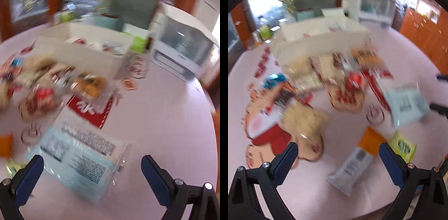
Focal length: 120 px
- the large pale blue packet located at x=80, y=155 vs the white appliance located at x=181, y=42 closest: the large pale blue packet
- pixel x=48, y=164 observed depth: 159 mm
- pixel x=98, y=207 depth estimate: 157 mm
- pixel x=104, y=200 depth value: 167 mm
